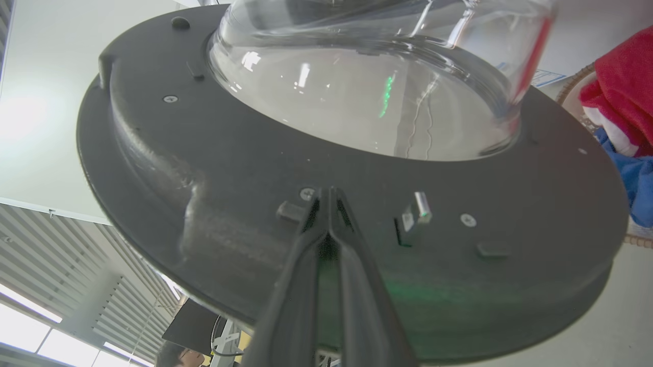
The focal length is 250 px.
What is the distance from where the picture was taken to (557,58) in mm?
439

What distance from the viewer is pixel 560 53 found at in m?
0.423

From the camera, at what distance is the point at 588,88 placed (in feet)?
1.116

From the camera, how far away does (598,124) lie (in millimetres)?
344

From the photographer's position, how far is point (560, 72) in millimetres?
485

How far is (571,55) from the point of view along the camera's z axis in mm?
422

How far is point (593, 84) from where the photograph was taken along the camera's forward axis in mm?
336

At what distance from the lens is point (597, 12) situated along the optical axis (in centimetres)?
31.5
